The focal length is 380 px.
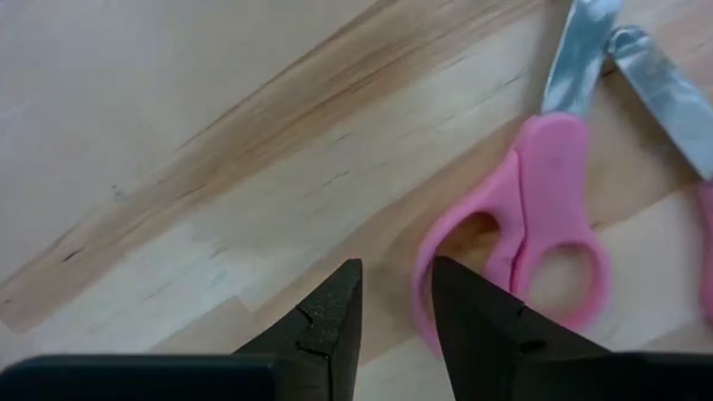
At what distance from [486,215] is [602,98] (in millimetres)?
43

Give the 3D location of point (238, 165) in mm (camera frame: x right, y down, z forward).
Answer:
(-33, -10, 106)

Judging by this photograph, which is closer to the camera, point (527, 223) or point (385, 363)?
point (527, 223)

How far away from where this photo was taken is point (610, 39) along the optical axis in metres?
0.092

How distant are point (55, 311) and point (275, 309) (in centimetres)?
7.1

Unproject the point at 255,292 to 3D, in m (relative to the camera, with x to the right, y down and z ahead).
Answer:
(-0.031, 0.029, 0.118)

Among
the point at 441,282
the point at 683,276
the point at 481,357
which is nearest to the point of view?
the point at 481,357

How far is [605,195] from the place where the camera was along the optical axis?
0.349ft

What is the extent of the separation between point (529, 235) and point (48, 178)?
0.137m

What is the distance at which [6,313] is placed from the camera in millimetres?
122

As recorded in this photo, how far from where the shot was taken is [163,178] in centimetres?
10.7

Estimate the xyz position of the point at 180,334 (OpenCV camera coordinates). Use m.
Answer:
(-0.057, 0.044, 0.123)

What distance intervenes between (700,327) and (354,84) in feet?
0.441

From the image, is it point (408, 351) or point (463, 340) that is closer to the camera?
point (463, 340)

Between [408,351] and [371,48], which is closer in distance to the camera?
[371,48]

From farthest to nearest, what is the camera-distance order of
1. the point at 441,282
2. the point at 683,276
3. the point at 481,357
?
the point at 683,276
the point at 441,282
the point at 481,357

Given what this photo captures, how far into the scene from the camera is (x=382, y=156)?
104 mm

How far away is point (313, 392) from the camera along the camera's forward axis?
4.8cm

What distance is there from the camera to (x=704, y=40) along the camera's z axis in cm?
9.4

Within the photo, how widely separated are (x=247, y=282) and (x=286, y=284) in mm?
12

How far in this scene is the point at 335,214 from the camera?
0.110 meters

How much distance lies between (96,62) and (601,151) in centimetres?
13.6

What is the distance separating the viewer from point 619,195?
0.106 m
